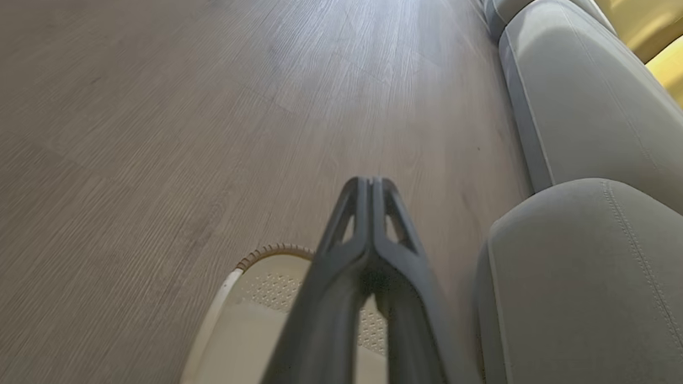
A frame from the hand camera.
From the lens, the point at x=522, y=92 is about 128.1 cm away.
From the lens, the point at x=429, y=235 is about 82.1 cm away.
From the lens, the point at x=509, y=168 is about 114.6 cm away.
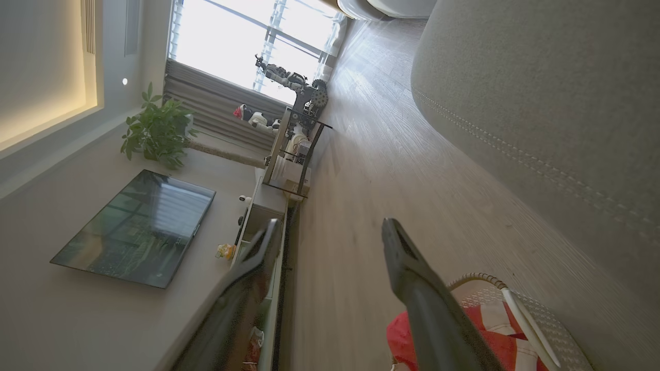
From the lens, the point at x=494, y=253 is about 53.4 cm away.
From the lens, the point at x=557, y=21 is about 21.0 cm away.
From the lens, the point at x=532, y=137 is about 22.3 cm away.
